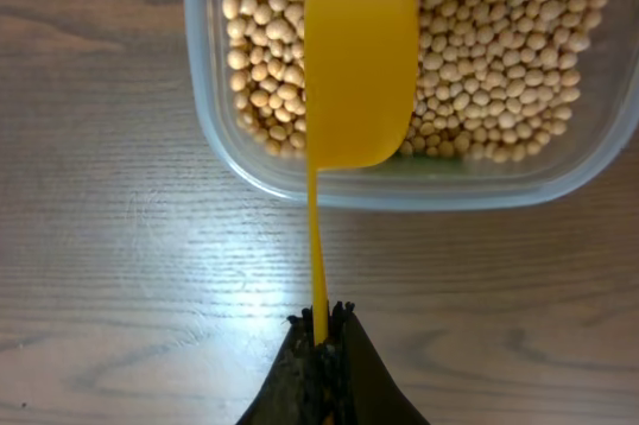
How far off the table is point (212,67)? Relative to the table, the height of point (212,67) is 71 millimeters.
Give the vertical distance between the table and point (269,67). Point (269,67) is 55 millimeters above the table.
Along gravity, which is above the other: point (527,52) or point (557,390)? Of point (527,52) and point (557,390), point (527,52) is higher.
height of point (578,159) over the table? Measured up from the table, point (578,159) is at 71 millimeters.
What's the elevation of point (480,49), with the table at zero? Measured up from the table, point (480,49) is at 42 millimeters.
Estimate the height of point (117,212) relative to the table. Point (117,212) is 0 millimeters above the table.
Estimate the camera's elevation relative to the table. The lens's height over the table is 210 millimeters.
